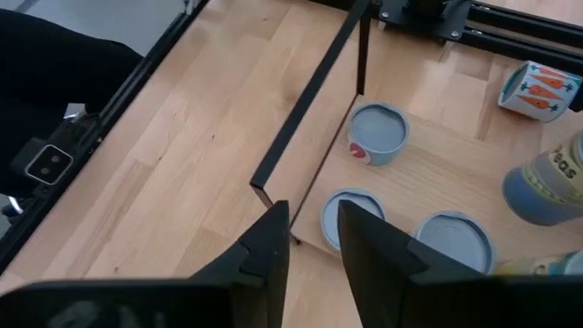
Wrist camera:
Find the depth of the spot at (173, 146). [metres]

0.405 metres

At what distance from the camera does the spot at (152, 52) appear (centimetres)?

46.3 centimetres

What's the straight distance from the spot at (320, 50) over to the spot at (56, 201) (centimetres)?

42.5 centimetres

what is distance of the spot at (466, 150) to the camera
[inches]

13.7 inches

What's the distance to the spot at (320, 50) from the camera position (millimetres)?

460 millimetres

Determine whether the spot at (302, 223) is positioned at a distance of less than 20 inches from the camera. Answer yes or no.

Yes

